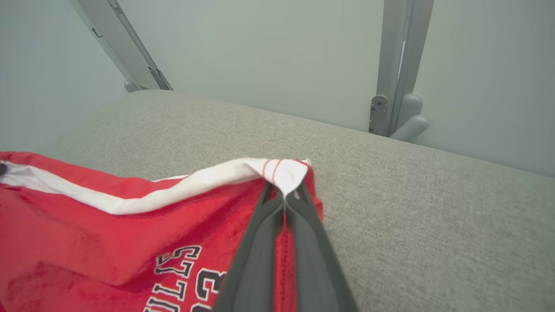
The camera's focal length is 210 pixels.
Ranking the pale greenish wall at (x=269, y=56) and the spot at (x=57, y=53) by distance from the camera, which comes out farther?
The spot at (x=57, y=53).

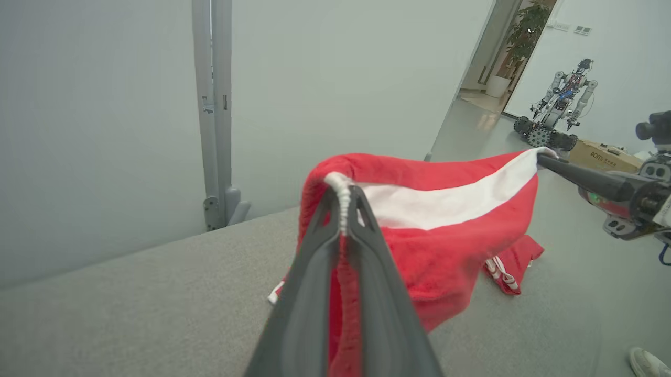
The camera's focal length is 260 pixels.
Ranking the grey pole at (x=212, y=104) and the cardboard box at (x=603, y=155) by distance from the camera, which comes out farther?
The cardboard box.

